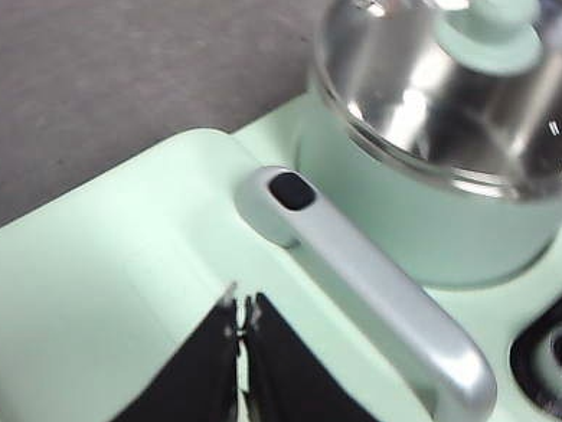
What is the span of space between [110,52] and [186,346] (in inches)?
17.82

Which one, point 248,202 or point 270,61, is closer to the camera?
point 248,202

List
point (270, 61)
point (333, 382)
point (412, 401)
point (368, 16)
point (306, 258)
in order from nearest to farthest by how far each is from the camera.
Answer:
point (333, 382) → point (412, 401) → point (306, 258) → point (368, 16) → point (270, 61)

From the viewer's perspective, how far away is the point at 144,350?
0.934 feet

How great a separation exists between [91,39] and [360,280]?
34.8 centimetres

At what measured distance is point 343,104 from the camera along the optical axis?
0.30 meters

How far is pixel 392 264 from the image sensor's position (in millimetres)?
280

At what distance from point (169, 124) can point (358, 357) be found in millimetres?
250

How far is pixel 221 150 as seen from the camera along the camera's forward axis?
35.0 cm

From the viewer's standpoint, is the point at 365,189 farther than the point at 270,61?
No

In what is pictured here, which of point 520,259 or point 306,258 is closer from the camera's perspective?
point 306,258

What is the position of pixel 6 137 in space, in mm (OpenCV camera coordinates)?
(-194, -52, 452)

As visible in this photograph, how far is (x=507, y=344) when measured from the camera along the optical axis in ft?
1.12

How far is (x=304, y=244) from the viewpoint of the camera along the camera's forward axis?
287mm

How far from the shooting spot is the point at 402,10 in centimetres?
35.9

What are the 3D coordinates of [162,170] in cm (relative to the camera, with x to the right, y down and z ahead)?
(-6.2, -2.1, 33.9)

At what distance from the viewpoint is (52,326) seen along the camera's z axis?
287 millimetres

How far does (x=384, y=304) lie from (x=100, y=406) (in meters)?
0.12

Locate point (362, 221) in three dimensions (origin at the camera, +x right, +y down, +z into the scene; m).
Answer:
(0.040, 0.005, 0.331)

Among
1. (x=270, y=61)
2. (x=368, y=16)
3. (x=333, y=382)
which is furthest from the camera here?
(x=270, y=61)

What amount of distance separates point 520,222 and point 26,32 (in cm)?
40.6

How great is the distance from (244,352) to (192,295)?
0.635ft

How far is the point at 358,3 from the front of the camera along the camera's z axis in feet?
1.11
